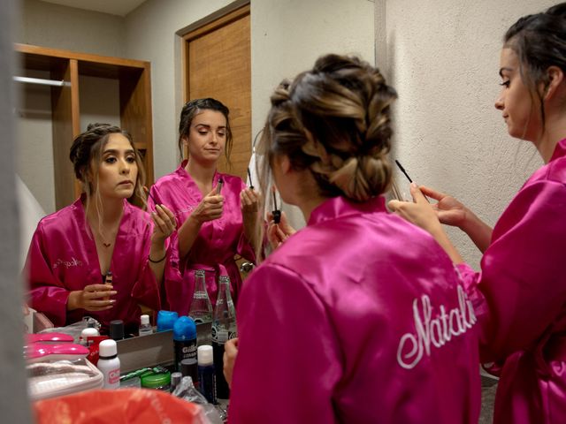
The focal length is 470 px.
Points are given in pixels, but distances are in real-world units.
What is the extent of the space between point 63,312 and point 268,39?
1.01 meters

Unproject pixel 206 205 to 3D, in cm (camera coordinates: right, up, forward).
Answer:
(-23, 2, 138)

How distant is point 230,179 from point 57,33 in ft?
1.94

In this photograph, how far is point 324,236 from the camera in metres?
0.57

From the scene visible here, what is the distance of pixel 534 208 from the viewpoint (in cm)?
77

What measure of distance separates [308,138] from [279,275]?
22 cm

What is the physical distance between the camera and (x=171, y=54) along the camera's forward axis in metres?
1.37

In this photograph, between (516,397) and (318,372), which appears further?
(516,397)

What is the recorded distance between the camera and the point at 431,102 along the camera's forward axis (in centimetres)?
144

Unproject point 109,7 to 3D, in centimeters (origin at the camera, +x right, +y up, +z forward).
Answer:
(-46, 54, 123)

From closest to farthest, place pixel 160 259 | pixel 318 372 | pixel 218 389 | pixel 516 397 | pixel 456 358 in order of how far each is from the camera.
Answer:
pixel 318 372, pixel 456 358, pixel 516 397, pixel 218 389, pixel 160 259

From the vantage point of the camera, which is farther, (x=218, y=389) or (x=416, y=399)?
(x=218, y=389)

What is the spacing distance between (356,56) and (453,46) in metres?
0.80

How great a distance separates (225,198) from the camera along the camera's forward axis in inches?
56.0

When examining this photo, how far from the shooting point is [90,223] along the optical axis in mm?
1238

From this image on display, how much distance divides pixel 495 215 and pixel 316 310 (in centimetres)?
99

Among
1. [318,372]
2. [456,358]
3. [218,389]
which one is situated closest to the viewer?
[318,372]

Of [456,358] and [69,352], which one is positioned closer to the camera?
[456,358]

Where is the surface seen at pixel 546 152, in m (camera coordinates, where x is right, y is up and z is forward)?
(0.51, 0.12, 0.90)

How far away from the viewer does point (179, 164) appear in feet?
4.56

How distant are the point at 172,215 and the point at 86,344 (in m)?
0.41

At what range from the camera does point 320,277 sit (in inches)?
20.6

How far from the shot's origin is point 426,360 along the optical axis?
1.90 ft
